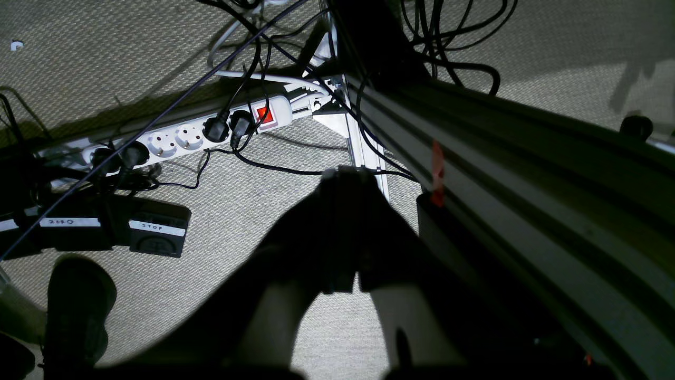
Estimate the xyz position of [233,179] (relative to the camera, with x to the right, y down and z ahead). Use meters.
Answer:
(-0.191, -0.023, 0.499)

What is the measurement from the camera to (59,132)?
0.413 meters

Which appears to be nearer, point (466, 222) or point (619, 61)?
point (466, 222)

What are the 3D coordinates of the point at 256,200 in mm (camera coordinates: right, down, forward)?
(-159, 14, 527)

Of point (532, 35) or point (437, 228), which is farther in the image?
point (532, 35)

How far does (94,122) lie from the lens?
0.414m

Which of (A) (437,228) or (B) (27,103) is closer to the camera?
(A) (437,228)

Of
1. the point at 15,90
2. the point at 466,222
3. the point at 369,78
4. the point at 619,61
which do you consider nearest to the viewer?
the point at 466,222

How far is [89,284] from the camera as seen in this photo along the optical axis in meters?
0.508

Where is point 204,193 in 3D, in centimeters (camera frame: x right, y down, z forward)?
(-24.3, 0.1, 50.2)

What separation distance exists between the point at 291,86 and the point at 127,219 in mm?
352

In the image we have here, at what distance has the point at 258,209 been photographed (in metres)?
0.537

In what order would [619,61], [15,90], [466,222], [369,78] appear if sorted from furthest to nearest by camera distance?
1. [619,61]
2. [15,90]
3. [369,78]
4. [466,222]

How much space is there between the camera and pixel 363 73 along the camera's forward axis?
281 millimetres

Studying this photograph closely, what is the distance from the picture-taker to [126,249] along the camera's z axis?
53.3 cm

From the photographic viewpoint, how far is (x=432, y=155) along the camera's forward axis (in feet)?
0.577

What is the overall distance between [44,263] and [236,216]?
35.0 centimetres

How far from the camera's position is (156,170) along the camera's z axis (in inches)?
18.21

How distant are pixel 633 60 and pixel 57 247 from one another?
1.080 metres

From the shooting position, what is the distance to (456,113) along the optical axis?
168 millimetres

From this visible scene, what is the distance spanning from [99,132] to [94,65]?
8.9 cm

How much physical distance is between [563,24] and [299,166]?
0.519 m

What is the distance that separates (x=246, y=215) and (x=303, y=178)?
0.131 meters
